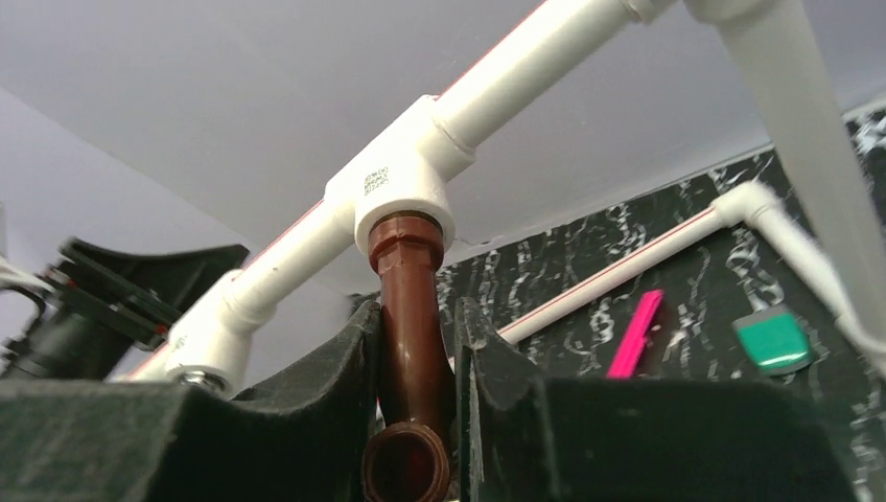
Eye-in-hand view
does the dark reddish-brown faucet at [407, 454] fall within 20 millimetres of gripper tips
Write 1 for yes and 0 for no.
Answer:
0
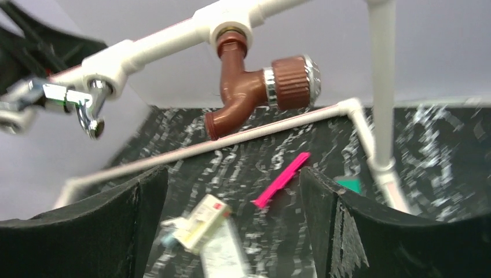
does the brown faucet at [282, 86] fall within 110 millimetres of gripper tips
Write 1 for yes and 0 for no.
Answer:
1
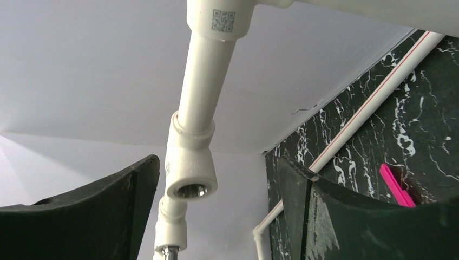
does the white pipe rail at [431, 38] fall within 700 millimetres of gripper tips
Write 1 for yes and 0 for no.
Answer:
1
